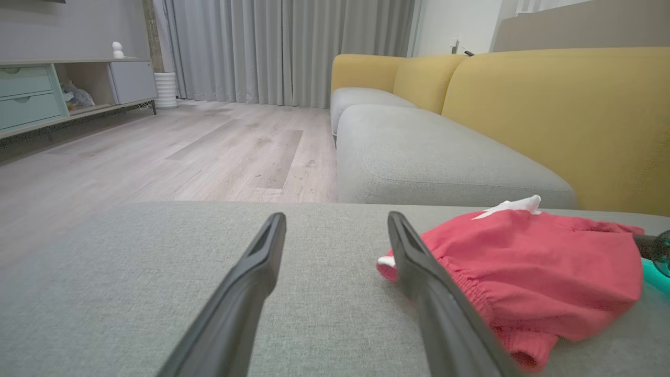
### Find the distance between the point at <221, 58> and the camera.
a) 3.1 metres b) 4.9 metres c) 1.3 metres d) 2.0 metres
a

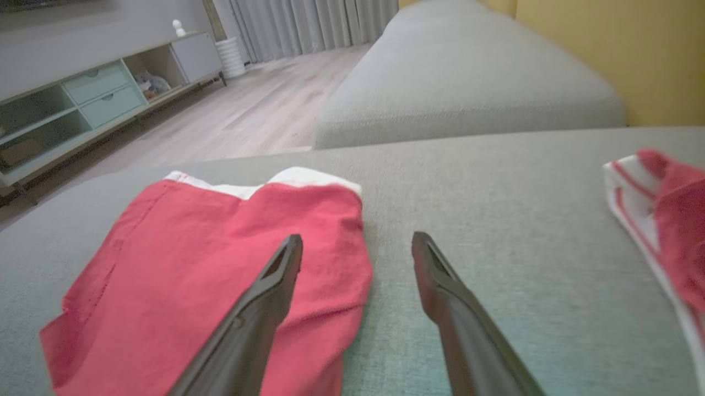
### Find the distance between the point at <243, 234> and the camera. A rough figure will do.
0.2 metres

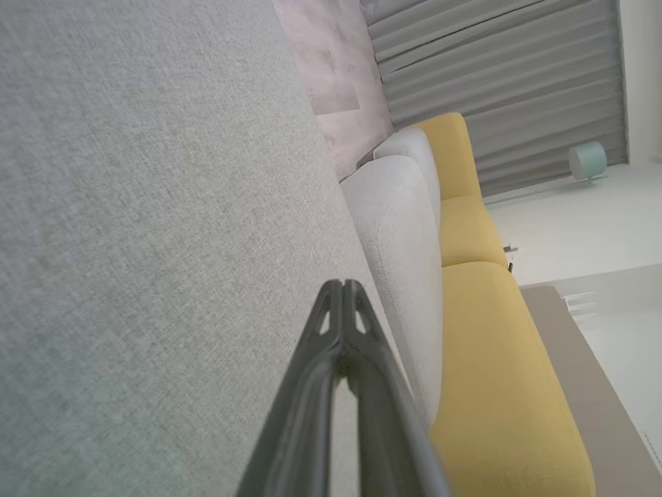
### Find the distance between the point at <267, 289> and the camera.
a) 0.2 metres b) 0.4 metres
a

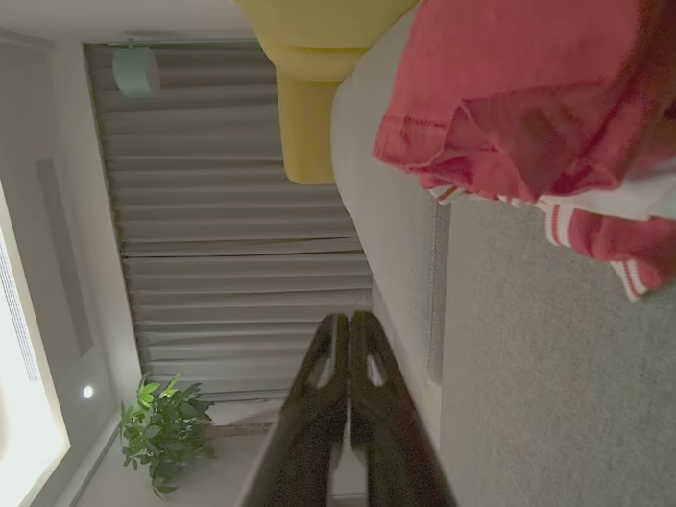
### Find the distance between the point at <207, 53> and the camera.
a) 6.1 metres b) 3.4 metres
b

